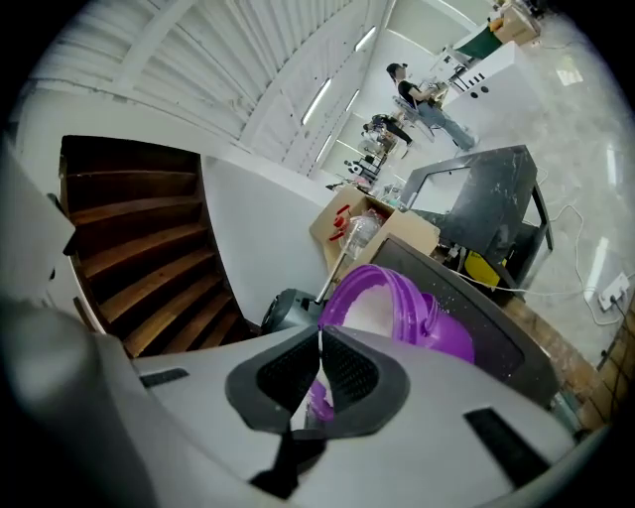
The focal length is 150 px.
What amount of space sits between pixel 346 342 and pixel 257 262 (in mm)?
1574

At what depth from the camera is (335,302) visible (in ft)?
0.732

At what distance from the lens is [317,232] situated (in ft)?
4.418

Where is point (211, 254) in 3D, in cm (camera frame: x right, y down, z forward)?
(-112.3, 2.9, 134.3)

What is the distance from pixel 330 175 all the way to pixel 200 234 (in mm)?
4717

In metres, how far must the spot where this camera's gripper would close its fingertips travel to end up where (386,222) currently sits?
0.688

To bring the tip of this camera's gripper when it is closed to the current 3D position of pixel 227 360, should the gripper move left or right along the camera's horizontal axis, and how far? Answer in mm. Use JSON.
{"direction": "left", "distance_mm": 32}

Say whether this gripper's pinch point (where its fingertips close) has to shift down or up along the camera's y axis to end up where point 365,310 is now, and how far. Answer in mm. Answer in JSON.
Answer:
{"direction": "down", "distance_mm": 30}

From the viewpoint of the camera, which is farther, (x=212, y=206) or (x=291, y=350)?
(x=212, y=206)

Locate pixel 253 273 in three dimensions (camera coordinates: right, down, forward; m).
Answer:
(-0.731, 0.235, 1.532)

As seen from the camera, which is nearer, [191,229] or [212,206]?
[191,229]

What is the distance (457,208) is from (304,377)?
0.843m

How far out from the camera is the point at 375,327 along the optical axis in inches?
7.11

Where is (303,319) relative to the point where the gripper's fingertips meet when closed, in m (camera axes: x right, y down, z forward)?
(-0.135, 0.484, 1.008)

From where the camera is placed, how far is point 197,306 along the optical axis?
114.6 centimetres

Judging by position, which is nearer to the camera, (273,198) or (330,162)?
(273,198)

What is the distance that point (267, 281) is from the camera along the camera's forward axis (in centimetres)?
156.3

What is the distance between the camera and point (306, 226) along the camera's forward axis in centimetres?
141.8

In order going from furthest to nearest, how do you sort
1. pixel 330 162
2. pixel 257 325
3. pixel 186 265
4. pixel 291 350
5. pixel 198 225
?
pixel 330 162 > pixel 257 325 > pixel 198 225 > pixel 186 265 > pixel 291 350

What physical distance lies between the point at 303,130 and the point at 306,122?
496mm

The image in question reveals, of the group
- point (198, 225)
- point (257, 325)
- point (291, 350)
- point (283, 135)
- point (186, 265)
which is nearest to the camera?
point (291, 350)

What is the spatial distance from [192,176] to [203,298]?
1199 millimetres

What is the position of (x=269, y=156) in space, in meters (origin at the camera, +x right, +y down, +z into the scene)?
(-1.032, -1.902, 2.611)

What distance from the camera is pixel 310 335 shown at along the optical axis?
0.301ft

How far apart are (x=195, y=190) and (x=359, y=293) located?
1790 mm

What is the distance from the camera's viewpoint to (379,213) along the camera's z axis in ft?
3.312

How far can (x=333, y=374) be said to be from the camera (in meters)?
0.086
